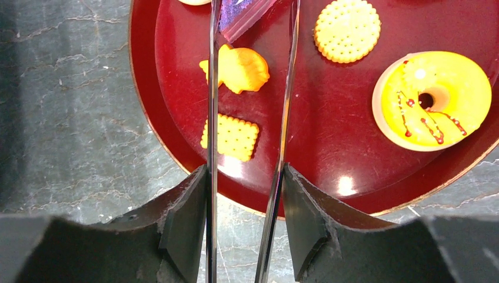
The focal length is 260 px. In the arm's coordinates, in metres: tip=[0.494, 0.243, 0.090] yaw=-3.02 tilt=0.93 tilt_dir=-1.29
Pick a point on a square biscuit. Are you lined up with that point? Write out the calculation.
Square biscuit: pixel (232, 137)
Going straight down, the gripper lands at: (264, 163)
Offset right in the image ~ -0.025 m
Offset up in the image ~ 0.022 m
Image right, in the arm's axes = (cos(yaw), sin(yaw)) = (cos(-3.02), sin(-3.02)) = (-0.993, -0.121)
Image up, in the arm's axes = (-sin(yaw), cos(yaw)) = (0.121, -0.993)
Move = offset right * image right + offset up * image up = -0.025 * (-0.993, -0.121) + 0.022 * (0.121, -0.993) = (0.027, -0.019) m
New position = tip + move = (0.494, 0.243) + (0.027, -0.019) = (0.521, 0.224) m
Distance to move = sqrt(0.027**2 + (-0.019)**2) = 0.033 m
Lined up (within 0.02 m)? 0.033 >= 0.02, so no
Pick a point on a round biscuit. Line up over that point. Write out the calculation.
Round biscuit: pixel (347, 29)
Going straight down, the gripper lands at: (264, 163)
Offset right in the image ~ 0.067 m
Offset up in the image ~ 0.101 m
Image right, in the arm's axes = (cos(yaw), sin(yaw)) = (cos(-3.02), sin(-3.02)) = (-0.993, -0.121)
Image up, in the arm's axes = (-sin(yaw), cos(yaw)) = (0.121, -0.993)
Move = offset right * image right + offset up * image up = 0.067 * (-0.993, -0.121) + 0.101 * (0.121, -0.993) = (-0.054, -0.108) m
New position = tip + move = (0.494, 0.243) + (-0.054, -0.108) = (0.440, 0.135) m
Distance to move = sqrt((-0.054)**2 + (-0.108)**2) = 0.121 m
Already lined up (within 0.02 m)? 0.121 >= 0.02, so no
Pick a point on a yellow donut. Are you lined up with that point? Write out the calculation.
Yellow donut: pixel (432, 100)
Going straight down, the gripper lands at: (264, 163)
Offset right in the image ~ 0.125 m
Offset up in the image ~ 0.046 m
Image right, in the arm's axes = (cos(yaw), sin(yaw)) = (cos(-3.02), sin(-3.02)) = (-0.993, -0.121)
Image up, in the arm's axes = (-sin(yaw), cos(yaw)) = (0.121, -0.993)
Move = offset right * image right + offset up * image up = 0.125 * (-0.993, -0.121) + 0.046 * (0.121, -0.993) = (-0.119, -0.061) m
New position = tip + move = (0.494, 0.243) + (-0.119, -0.061) = (0.375, 0.182) m
Distance to move = sqrt((-0.119)**2 + (-0.061)**2) = 0.134 m
Lined up (within 0.02 m)? 0.134 >= 0.02, so no
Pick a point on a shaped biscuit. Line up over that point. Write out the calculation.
Shaped biscuit: pixel (243, 69)
Going straight down, the gripper lands at: (264, 163)
Offset right in the image ~ -0.013 m
Offset up in the image ~ 0.076 m
Image right, in the arm's axes = (cos(yaw), sin(yaw)) = (cos(-3.02), sin(-3.02)) = (-0.993, -0.121)
Image up, in the arm's axes = (-sin(yaw), cos(yaw)) = (0.121, -0.993)
Move = offset right * image right + offset up * image up = -0.013 * (-0.993, -0.121) + 0.076 * (0.121, -0.993) = (0.022, -0.074) m
New position = tip + move = (0.494, 0.243) + (0.022, -0.074) = (0.516, 0.169) m
Distance to move = sqrt(0.022**2 + (-0.074)**2) = 0.077 m
Already lined up (within 0.02 m)? 0.077 >= 0.02, so no
